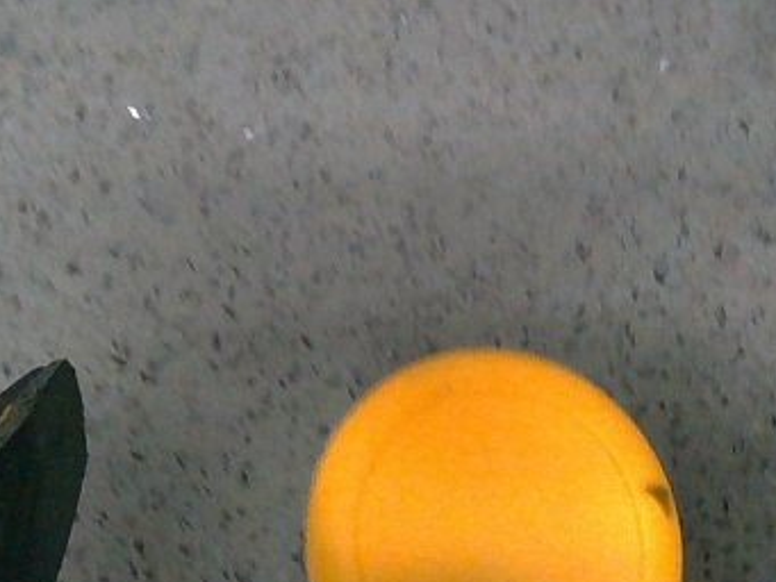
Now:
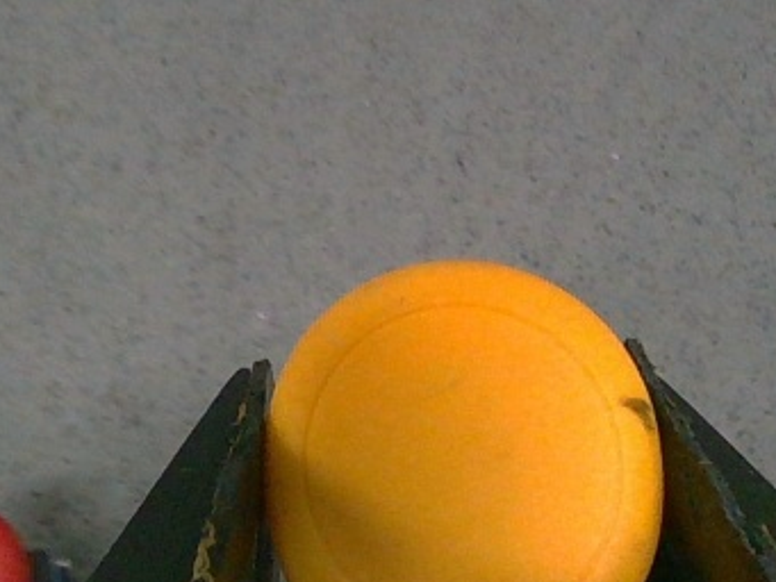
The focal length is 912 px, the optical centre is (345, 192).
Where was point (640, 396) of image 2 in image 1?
on the gripper
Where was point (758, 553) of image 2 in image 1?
on the gripper
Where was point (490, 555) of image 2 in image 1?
moved
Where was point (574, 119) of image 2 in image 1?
out of view
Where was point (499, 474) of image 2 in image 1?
moved
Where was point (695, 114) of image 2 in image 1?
out of view
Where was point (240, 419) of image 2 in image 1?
on the gripper
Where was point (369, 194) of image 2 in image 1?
out of view
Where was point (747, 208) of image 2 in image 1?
out of view
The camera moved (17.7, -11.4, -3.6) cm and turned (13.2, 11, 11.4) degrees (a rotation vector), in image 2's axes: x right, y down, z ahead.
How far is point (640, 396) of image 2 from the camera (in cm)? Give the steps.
In image 1: it moves with the camera, so can't triangulate
Estimated depth ≈ 8.5 cm
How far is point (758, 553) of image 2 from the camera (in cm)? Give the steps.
In image 1: it moves with the camera, so can't triangulate
Estimated depth ≈ 7.0 cm
